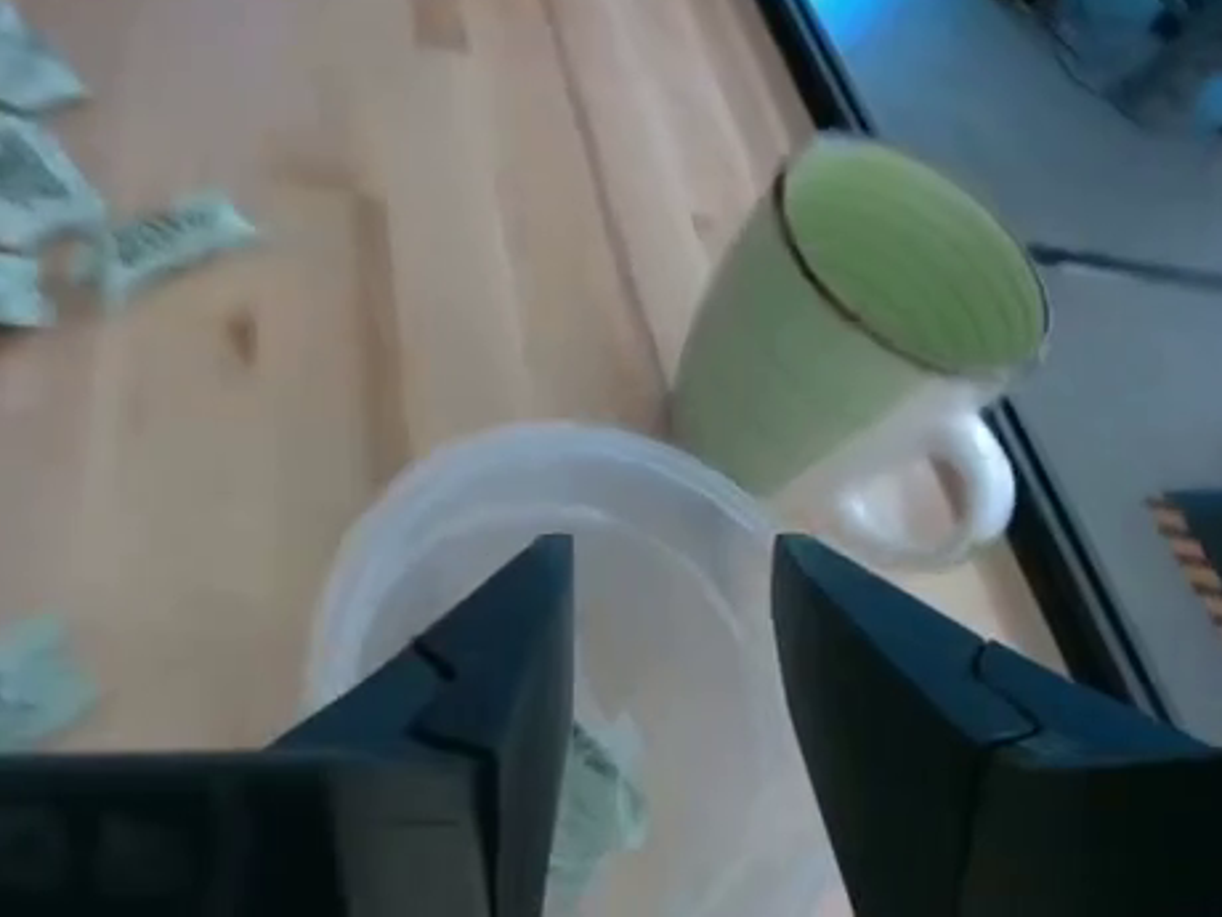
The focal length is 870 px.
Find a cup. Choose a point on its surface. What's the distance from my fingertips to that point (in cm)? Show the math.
Where the fingertips would meet: at (696, 581), depth ≈ 10.9 cm
Cup: at (867, 333), depth ≈ 21.1 cm
Forward = object depth − fingertip depth = 21.1 − 10.9 = 10.2 cm
Right of the fingertips ≈ 5.1 cm
Down from the fingertips ≈ -4.3 cm
Total distance = √(forward² + right² + down²) = √(10.2² + 5.1² + (-4.3)²) = 12.2 cm
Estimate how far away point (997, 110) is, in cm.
259.9
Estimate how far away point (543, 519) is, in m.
0.196
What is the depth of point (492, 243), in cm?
32.7
